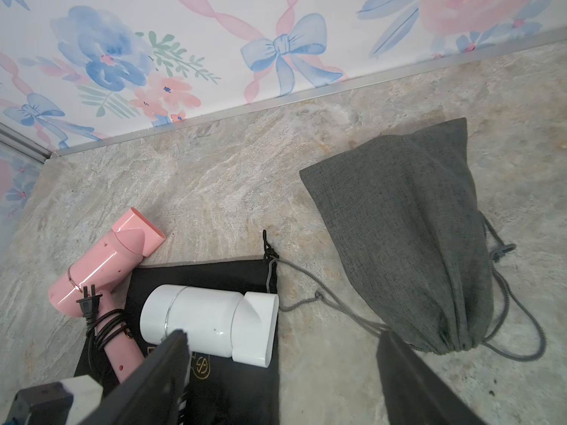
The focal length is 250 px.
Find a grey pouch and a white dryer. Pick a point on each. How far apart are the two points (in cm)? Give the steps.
Grey pouch: at (409, 228), depth ≈ 26.0 cm
White dryer: at (207, 322), depth ≈ 30.4 cm
Difference in the image plane ≈ 24.8 cm
Depth difference = 30.4 − 26.0 = 4.4 cm
Total distance = √(difference in the image plane² + depth difference²) = √(24.8² + 4.4²) = 25.2 cm
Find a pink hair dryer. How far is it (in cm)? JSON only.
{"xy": [105, 275], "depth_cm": 36.5}
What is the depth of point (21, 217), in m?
0.583
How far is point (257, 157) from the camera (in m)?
0.442
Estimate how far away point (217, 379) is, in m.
0.312
